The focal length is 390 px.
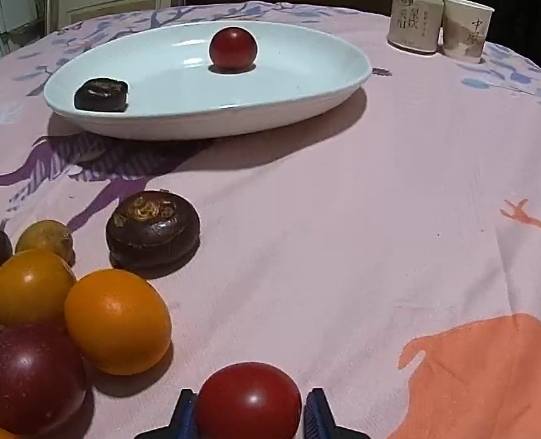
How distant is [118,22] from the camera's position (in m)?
0.568

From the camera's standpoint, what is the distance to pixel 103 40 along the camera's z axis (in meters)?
0.482

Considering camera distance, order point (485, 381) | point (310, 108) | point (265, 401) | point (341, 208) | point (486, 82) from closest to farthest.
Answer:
point (265, 401) < point (485, 381) < point (341, 208) < point (310, 108) < point (486, 82)

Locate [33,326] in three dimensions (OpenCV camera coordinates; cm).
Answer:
(-7.6, 3.1, 10.4)

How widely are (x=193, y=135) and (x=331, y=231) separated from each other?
0.319 feet

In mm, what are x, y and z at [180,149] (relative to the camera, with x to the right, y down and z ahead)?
(-55, -45, 237)

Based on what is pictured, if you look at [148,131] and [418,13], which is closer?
[148,131]

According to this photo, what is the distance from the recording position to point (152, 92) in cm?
30.1

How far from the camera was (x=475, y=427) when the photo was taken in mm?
106

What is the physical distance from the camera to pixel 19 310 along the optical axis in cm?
11.6

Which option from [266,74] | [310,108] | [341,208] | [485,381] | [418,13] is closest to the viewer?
[485,381]

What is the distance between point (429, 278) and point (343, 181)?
7.5 centimetres

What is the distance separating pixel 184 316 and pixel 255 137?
0.447 ft

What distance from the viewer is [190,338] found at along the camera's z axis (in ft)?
0.449

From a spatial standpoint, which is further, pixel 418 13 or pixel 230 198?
pixel 418 13

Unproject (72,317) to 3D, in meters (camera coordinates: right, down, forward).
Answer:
(-0.066, 0.030, 0.114)

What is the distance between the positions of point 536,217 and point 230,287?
0.584 ft

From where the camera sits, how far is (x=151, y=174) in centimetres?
21.7

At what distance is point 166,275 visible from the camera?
161 millimetres

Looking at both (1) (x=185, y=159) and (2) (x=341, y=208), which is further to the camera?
(1) (x=185, y=159)

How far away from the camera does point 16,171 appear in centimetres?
23.4

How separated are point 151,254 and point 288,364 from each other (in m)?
0.071

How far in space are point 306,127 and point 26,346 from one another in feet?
0.690
